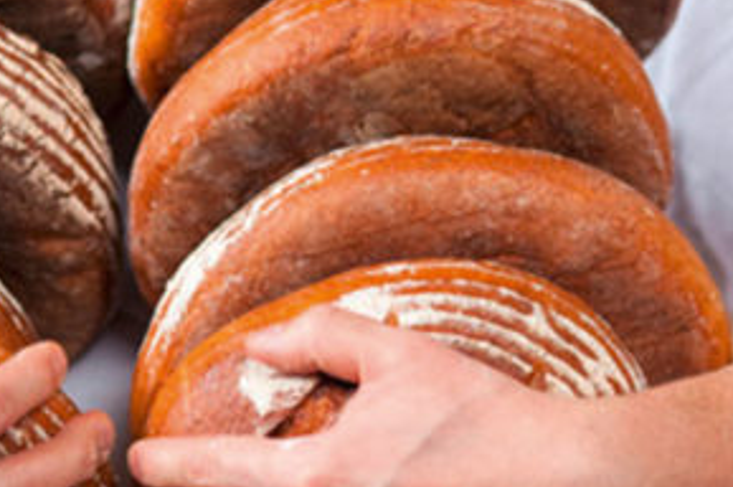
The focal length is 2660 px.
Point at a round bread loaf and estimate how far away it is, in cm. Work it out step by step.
Position in the image: (452, 224)
Edge pixels: (199, 249), (701, 259)
Span in pixels = √((701 - 199)² + (259 - 249)²) = 502 px
True span ≈ 18.5 cm
Depth = focal length × true span / span in pixels = 2660 × 18.5 / 502 = 98.0 cm
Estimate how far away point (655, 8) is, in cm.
106.2
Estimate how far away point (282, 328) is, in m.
0.953
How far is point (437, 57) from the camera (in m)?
0.981
